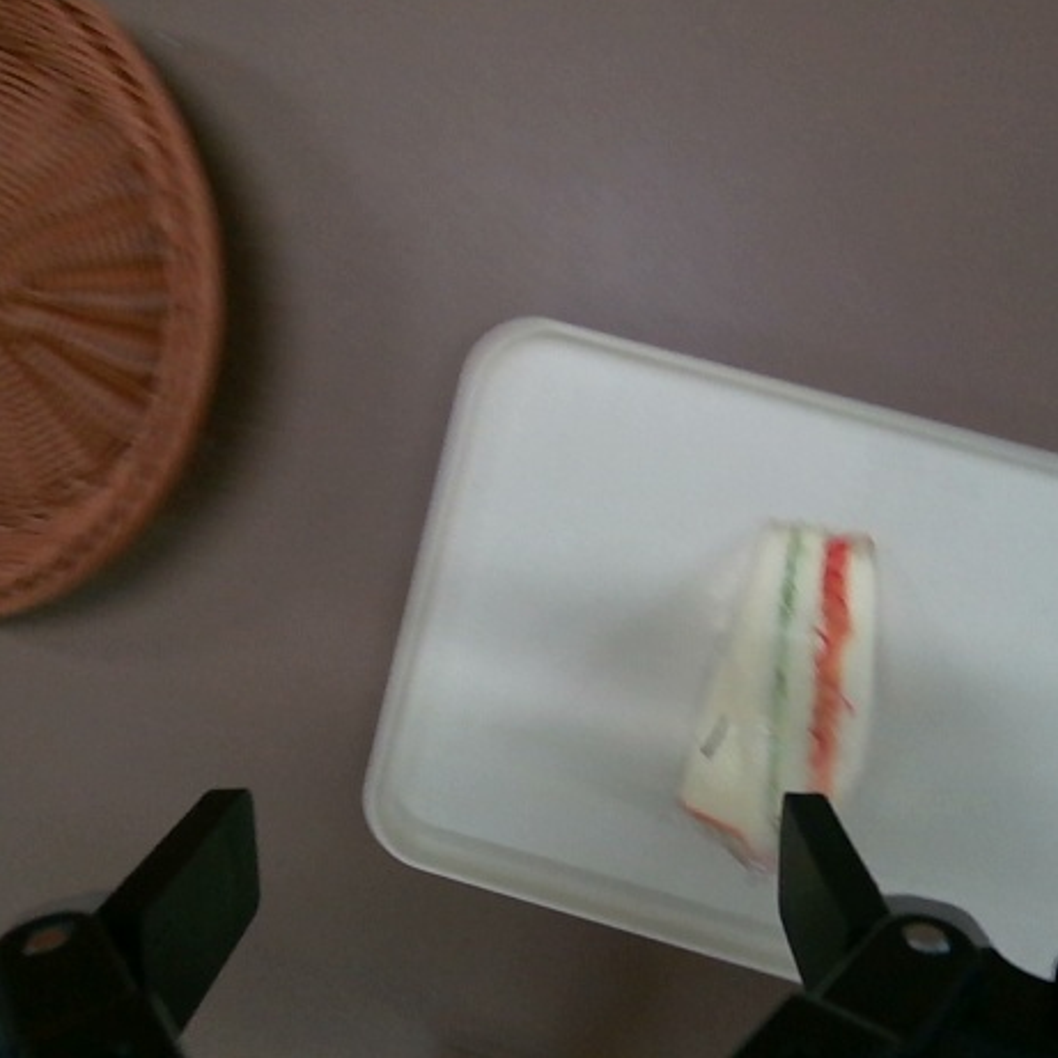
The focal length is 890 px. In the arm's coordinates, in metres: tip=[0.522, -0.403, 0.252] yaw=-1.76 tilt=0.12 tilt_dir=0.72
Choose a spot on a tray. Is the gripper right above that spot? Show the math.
Tray: pixel (586, 533)
Spot straight below the gripper: (612, 582)
Gap right in the picture ≈ -0.011 m
Gap up in the picture ≈ 0.022 m
Picture right, in the arm's axes = (cos(yaw), sin(yaw)) = (cos(-1.76), sin(-1.76)) = (-0.188, -0.982)
Picture up, in the arm's axes = (-sin(yaw), cos(yaw)) = (0.982, -0.188)
Move = gap right × picture right + gap up × picture up = -0.011 × (-0.188, -0.982) + 0.022 × (0.982, -0.188) = (0.024, 0.007) m
New position = tip + move = (0.522, -0.403) + (0.024, 0.007) = (0.546, -0.396) m
Distance to move = √(0.024² + 0.007²) = 0.025 m
Lined up (within 0.02 m)? 0.025 ≥ 0.02, so no
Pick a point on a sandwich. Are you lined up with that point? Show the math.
Sandwich: pixel (795, 671)
Spot straight below the gripper: (612, 582)
Gap right in the picture ≈ 0.083 m
Gap up in the picture ≈ -0.041 m
Picture right, in the arm's axes = (cos(yaw), sin(yaw)) = (cos(-1.76), sin(-1.76)) = (-0.188, -0.982)
Picture up, in the arm's axes = (-sin(yaw), cos(yaw)) = (0.982, -0.188)
Move = gap right × picture right + gap up × picture up = 0.083 × (-0.188, -0.982) + (-0.041) × (0.982, -0.188) = (-0.056, -0.074) m
New position = tip + move = (0.522, -0.403) + (-0.056, -0.074) = (0.466, -0.477) m
Distance to move = √((-0.056)² + (-0.074)²) = 0.093 m
Lined up (within 0.02 m)? 0.093 ≥ 0.02, so no
